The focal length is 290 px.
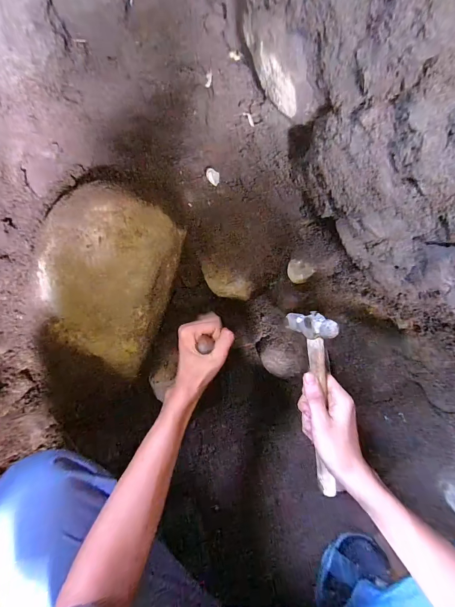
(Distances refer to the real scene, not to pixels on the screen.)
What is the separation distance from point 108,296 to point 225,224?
236 mm

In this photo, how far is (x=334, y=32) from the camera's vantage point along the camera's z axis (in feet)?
0.906

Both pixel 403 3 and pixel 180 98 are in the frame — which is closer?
pixel 403 3

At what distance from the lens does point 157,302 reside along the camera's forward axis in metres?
0.526

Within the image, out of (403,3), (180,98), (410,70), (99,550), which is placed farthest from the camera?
(180,98)

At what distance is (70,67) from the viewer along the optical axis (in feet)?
1.291

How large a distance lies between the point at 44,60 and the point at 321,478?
65.6 centimetres

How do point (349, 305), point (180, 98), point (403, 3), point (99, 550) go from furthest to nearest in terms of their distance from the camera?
1. point (349, 305)
2. point (180, 98)
3. point (99, 550)
4. point (403, 3)

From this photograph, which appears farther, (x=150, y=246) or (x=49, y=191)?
(x=49, y=191)

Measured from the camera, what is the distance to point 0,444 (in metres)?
0.488

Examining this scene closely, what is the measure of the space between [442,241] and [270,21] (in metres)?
0.308

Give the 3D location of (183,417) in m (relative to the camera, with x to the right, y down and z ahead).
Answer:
(-0.058, 0.149, 0.381)

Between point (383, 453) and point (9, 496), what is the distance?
2.057 ft

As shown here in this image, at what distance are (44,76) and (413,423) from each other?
80.4 cm

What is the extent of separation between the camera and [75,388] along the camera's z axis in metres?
0.559

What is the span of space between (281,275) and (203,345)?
236mm

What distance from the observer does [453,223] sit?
30.5 cm

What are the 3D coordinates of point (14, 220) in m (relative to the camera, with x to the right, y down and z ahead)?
(-0.350, -0.136, 0.478)

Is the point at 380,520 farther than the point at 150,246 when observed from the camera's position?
No

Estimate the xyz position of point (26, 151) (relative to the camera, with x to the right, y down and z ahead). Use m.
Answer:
(-0.300, -0.228, 0.436)

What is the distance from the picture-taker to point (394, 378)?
0.556 meters

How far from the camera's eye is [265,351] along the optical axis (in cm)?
64.1

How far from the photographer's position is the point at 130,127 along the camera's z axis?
473 mm
